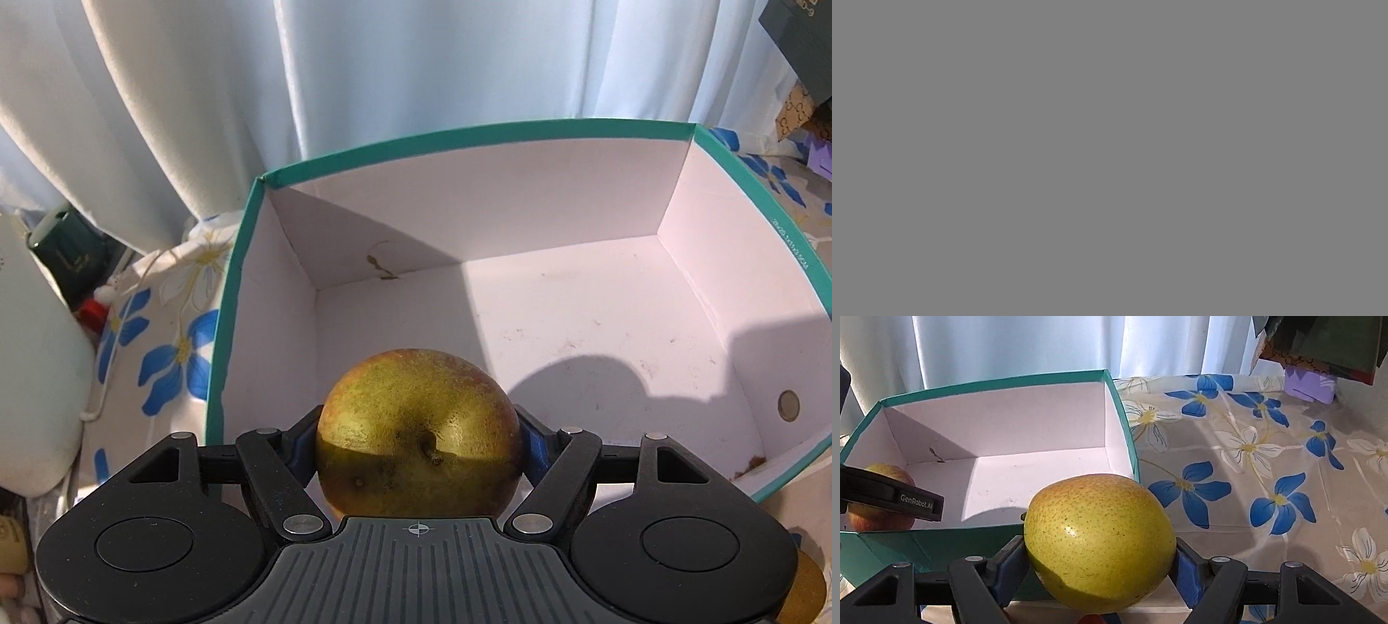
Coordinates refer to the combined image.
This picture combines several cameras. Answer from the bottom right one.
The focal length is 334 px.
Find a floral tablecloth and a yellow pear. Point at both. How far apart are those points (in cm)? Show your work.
Floral tablecloth: pixel (1271, 475), depth ≈ 37.6 cm
Yellow pear: pixel (1099, 543), depth ≈ 10.6 cm
Difference across the image ≈ 21.8 cm
Depth difference = 37.6 - 10.6 = 27.0 cm
Distance = sqrt(difference across the image^2 + depth difference^2) = sqrt(21.8^2 + 27.0^2) = 34.7 cm
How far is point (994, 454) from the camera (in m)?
0.41
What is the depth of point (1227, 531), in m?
0.32
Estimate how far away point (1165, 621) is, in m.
0.25
